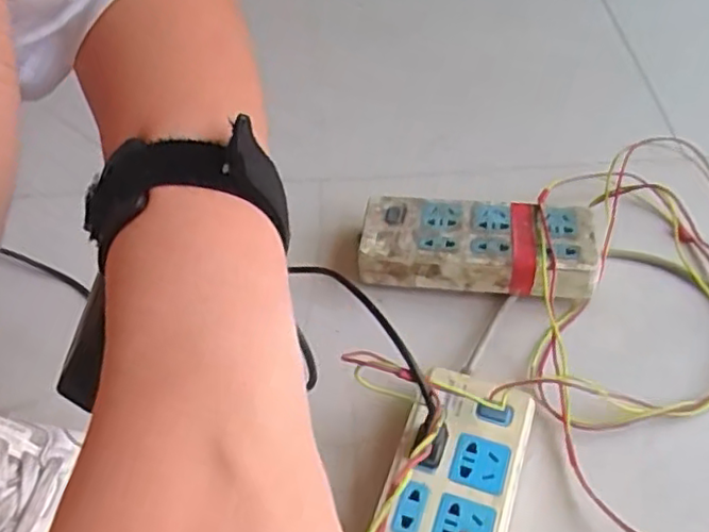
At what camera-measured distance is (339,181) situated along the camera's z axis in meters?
0.630

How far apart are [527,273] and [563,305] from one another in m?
0.040

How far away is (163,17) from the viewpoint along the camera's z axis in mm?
246

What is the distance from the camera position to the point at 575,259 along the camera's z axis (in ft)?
1.685

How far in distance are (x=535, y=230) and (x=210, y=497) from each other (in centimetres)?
42.1

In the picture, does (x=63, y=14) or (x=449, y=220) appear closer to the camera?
(x=63, y=14)

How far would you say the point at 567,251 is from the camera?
52.4cm

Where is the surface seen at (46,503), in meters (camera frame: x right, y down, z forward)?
(-0.176, 0.136, 0.390)

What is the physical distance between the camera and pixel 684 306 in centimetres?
52.9

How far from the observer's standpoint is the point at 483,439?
0.439 meters

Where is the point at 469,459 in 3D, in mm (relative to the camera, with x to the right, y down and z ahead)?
(73, 122, 431)

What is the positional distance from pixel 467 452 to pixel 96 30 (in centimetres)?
32.0

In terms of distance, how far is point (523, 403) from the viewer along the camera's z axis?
464 mm

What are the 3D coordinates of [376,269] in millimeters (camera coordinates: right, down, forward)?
(18, 3, 537)

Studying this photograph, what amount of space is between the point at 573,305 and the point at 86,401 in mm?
397

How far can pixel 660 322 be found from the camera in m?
0.521

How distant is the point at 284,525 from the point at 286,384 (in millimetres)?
38

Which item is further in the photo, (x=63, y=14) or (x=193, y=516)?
(x=63, y=14)

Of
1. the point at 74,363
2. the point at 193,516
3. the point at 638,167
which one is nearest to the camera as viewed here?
the point at 193,516

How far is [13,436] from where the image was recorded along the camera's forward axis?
41.1 cm

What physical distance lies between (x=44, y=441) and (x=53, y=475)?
34 mm

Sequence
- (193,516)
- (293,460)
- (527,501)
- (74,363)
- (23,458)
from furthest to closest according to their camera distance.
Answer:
(527,501) > (23,458) > (74,363) > (293,460) > (193,516)

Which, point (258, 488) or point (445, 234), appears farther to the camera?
point (445, 234)
